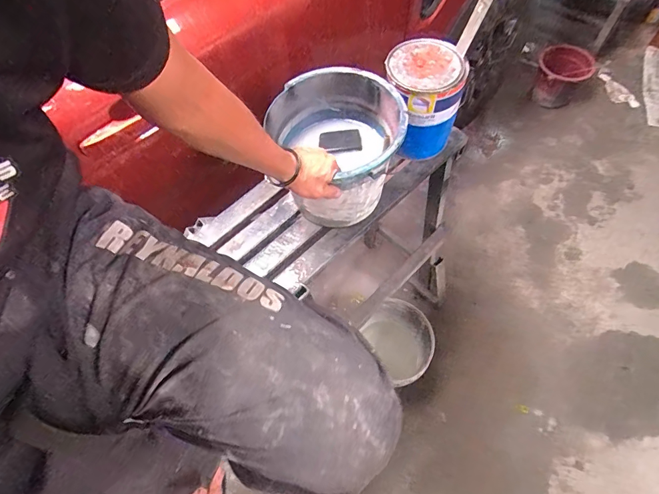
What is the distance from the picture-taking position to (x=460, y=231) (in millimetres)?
1939

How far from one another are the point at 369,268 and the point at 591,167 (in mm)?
1271

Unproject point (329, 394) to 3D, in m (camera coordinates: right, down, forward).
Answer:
(0.000, 0.109, 0.294)

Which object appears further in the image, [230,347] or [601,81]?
[601,81]

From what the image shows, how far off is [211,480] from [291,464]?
0.903 metres

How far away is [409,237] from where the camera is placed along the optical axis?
208.9 centimetres

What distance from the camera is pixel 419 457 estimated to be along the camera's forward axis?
5.127ft

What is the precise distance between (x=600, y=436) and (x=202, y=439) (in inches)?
69.55

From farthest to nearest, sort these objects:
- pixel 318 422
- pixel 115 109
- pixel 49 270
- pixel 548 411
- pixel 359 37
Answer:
pixel 548 411 > pixel 359 37 > pixel 115 109 > pixel 49 270 > pixel 318 422

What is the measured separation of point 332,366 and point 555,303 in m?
1.819

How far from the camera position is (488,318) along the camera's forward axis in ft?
5.848

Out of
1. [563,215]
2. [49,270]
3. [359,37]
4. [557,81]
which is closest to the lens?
[49,270]

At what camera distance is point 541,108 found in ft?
7.678

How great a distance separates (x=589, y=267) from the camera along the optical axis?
6.144 feet

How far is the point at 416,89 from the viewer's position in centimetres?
80.0

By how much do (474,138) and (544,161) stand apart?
0.388 metres

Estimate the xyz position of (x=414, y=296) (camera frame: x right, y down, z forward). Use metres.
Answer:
(0.374, 0.217, 1.776)

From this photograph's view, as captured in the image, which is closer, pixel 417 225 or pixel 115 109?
pixel 115 109

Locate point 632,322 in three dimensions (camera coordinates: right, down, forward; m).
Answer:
(1.309, 0.328, 1.743)

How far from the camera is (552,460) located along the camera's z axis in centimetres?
153.5

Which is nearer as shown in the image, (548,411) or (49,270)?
(49,270)

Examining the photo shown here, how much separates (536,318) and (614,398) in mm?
405

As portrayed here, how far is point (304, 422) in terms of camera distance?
287 mm
